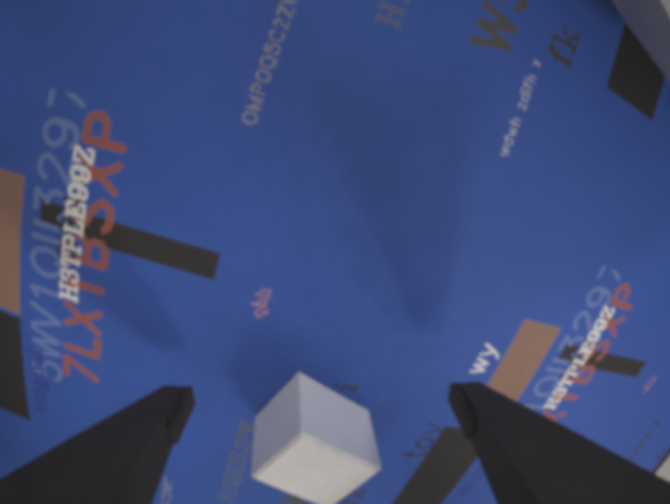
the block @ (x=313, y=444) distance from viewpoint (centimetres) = 9.9
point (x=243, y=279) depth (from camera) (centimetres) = 10.9
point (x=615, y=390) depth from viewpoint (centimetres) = 14.4
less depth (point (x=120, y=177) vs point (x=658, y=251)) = point (x=120, y=177)
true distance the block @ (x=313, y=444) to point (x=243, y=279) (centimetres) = 4.6
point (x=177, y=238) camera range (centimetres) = 10.4
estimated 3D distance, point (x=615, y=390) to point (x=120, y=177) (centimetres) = 19.3
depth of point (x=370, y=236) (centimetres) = 10.8
